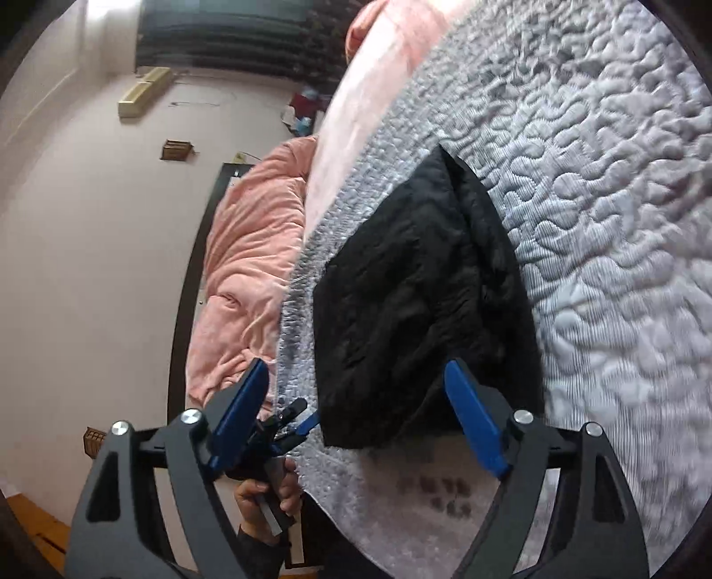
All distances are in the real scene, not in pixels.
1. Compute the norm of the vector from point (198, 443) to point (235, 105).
299.2 centimeters
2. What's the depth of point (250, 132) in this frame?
202.2 centimeters
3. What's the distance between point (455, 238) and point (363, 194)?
36.5 centimeters
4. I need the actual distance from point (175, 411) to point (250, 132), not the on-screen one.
225.3 centimeters
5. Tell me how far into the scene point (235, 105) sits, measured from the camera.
205.9 centimeters
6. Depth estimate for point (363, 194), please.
50.7 centimeters
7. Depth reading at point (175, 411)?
115.9 centimeters
